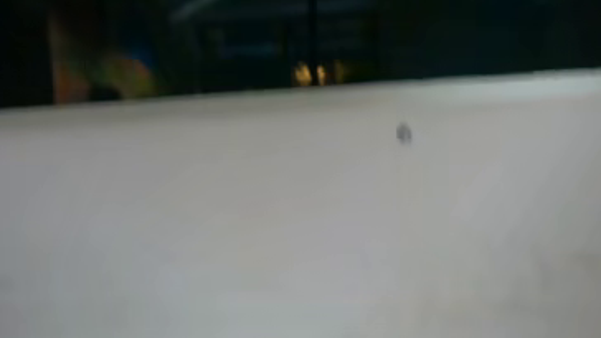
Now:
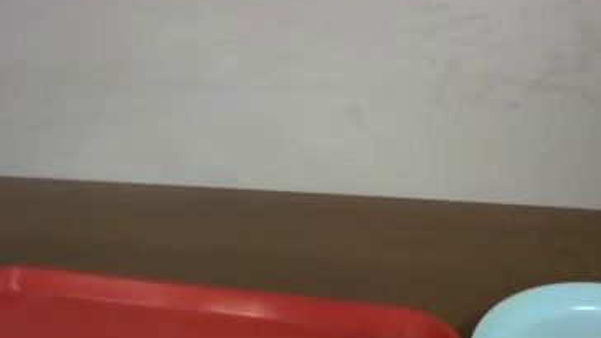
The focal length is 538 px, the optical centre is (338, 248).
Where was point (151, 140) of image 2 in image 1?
out of view
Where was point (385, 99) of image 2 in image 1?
[368, 324]
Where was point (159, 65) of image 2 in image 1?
[164, 299]
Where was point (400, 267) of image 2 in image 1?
out of view
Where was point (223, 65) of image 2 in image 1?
[222, 298]
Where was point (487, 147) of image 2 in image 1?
out of view
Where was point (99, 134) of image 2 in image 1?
out of view
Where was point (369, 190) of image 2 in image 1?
out of view
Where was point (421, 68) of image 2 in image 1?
[399, 296]
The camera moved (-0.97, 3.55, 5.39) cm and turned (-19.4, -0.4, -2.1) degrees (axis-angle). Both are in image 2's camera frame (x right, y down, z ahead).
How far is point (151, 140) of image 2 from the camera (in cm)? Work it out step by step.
Match in image 1: out of view, so can't triangulate
Depth: about 64.7 cm
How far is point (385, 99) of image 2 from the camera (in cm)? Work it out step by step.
Match in image 1: (368, 324)
Lens distortion: small
Without the rotation = (368, 324) rotated by (19.4, 0.4, 2.1) degrees = (373, 141)
Parallax in y = 141 - 99 = 42 px
Pixels from centre = 141 - 248 = -107 px
Depth = (focal length * move down - pixels from centre * move ahead) / parallax = (538 * 3.55 - (-107) * 5.39) / 42 = (1909.9 - (-576.73)) / 42 = 2486.63 / 42 = 59.2 cm
